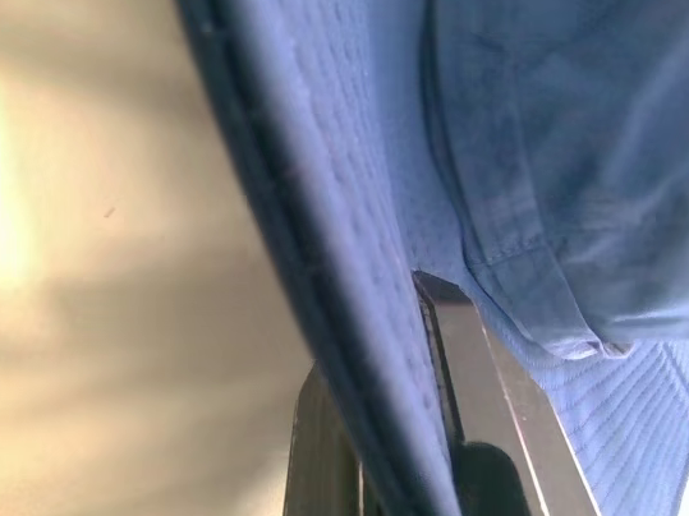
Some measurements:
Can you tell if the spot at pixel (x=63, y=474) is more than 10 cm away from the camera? Nope.
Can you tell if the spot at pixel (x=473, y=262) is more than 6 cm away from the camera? Yep.
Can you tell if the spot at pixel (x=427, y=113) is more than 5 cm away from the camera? Yep.
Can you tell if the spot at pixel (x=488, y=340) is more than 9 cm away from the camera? Nope.
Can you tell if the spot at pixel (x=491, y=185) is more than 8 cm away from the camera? Yep.
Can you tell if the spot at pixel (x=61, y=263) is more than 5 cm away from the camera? Yep.
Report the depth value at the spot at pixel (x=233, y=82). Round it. ~7 cm.
